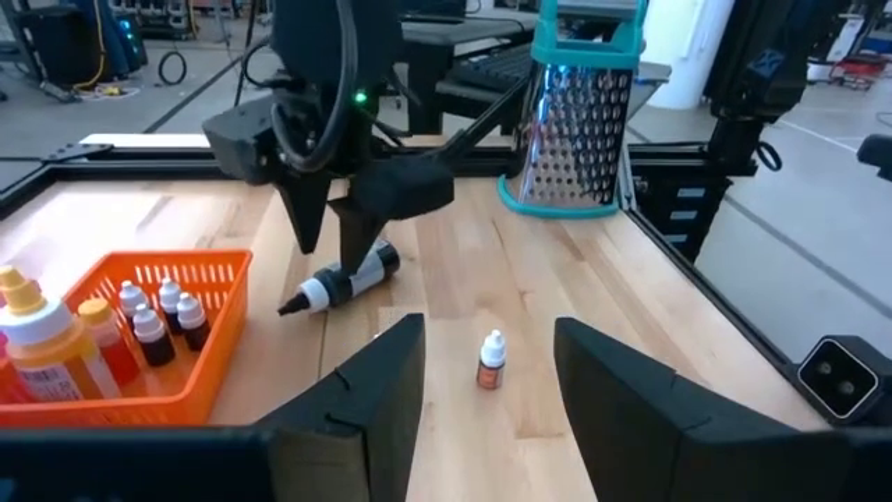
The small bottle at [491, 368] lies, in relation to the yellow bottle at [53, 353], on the right side of it in the image.
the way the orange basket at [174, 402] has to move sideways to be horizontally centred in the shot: right.
